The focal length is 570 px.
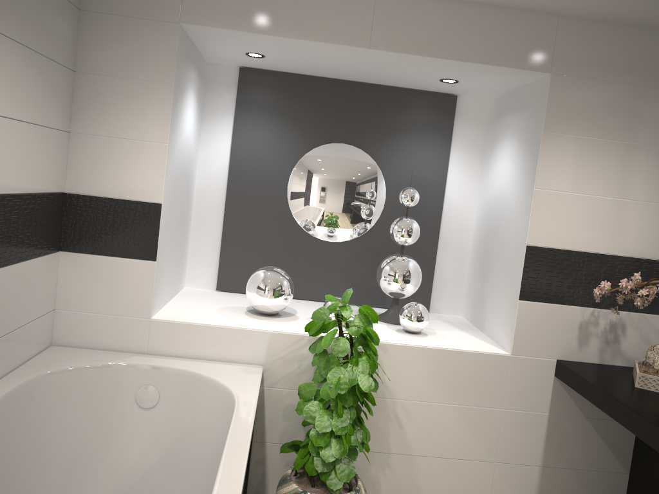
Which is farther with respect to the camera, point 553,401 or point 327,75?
point 327,75

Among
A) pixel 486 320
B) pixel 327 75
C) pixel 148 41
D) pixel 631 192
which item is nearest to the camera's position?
pixel 148 41

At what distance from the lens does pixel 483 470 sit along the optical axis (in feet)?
9.51

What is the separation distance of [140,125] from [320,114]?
3.97ft

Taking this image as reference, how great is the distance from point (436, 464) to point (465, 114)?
2.07m

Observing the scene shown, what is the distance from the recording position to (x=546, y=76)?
282 centimetres

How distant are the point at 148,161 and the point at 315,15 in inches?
41.0

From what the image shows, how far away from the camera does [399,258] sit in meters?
3.25

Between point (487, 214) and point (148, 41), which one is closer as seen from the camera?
point (148, 41)

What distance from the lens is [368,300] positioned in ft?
11.9

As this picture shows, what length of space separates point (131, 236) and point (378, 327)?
4.49 ft

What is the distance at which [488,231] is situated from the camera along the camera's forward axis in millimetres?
3377

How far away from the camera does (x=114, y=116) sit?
2657 mm

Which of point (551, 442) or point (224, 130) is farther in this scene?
point (224, 130)

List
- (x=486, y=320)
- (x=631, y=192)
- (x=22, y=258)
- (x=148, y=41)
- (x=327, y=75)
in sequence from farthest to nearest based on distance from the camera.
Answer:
(x=327, y=75) → (x=486, y=320) → (x=631, y=192) → (x=148, y=41) → (x=22, y=258)

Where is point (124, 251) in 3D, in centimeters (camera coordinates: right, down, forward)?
(-97, 11, 271)

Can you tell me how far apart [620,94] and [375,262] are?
165 cm

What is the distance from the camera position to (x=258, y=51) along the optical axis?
3021mm

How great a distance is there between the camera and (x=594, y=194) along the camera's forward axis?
2.82 metres

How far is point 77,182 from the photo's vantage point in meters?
2.67

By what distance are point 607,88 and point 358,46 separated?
1.24 meters

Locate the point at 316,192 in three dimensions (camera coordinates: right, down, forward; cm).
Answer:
(-8, -22, 351)

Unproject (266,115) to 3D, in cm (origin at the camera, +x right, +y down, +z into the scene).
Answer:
(-39, -69, 350)
